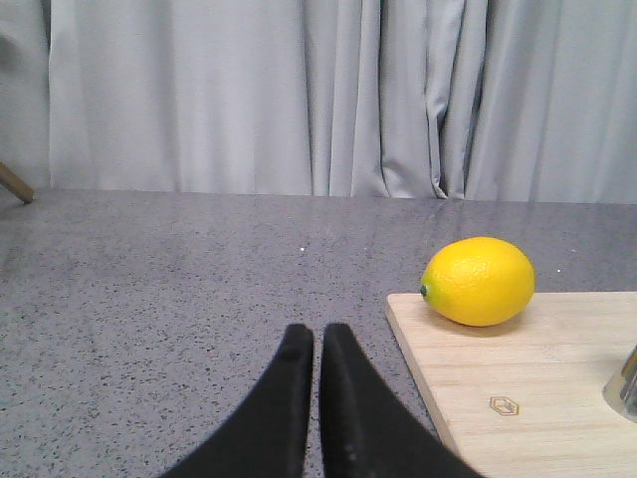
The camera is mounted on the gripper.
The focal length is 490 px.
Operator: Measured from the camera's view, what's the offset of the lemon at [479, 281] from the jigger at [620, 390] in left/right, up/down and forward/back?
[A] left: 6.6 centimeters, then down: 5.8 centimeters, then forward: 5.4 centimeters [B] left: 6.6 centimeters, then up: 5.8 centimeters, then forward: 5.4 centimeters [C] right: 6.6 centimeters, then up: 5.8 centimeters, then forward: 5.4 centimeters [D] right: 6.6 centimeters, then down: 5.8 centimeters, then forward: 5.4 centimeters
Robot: B
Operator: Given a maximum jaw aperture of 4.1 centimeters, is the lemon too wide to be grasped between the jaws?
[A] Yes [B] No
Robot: A
